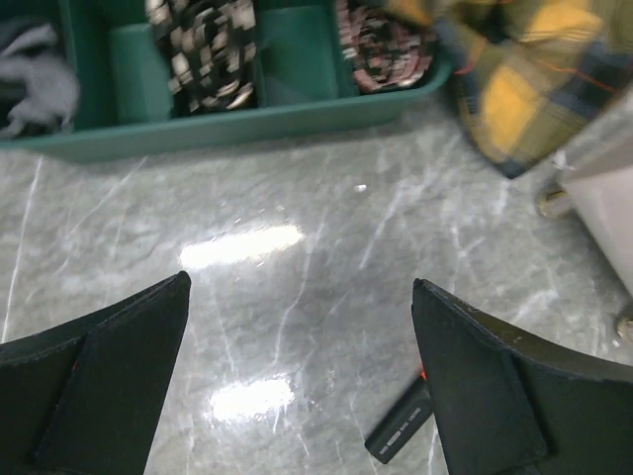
**If I drew a straight line from the point at (x=282, y=57) to the point at (x=250, y=154), how long would it be, in centimeters? Reply in plain English.**
The vector from the point at (x=282, y=57) to the point at (x=250, y=154) has a length of 8.5 centimeters.

**If I drew a straight line from the point at (x=222, y=226) to the point at (x=222, y=108), how long would it be, in centimeters? Reply in plain English.**
The vector from the point at (x=222, y=226) to the point at (x=222, y=108) has a length of 9.9 centimeters.

**If I drew a straight line from the point at (x=567, y=205) to the point at (x=467, y=258), how long would it be, in centimeters? Reply in plain English.**
The vector from the point at (x=567, y=205) to the point at (x=467, y=258) has a length of 10.0 centimeters.

**Compute the depth of the point at (x=467, y=258) in camera coordinates. Give it in centimeters. Reply in plain English.**
In camera coordinates, the point at (x=467, y=258) has a depth of 32.5 centimeters.

**From this vantage point, how far off is the point at (x=567, y=205), in centimeters? Reply in plain English.**
Measured from the camera, the point at (x=567, y=205) is 33.0 centimeters away.

**the point at (x=282, y=57) or the point at (x=222, y=108) nearer to camera
Reply in plain English.**
Of the point at (x=282, y=57) and the point at (x=222, y=108), the one in front from the camera's view is the point at (x=222, y=108).

**The point at (x=250, y=154): more than 19 centimeters from the lens or not? True or false?**
true

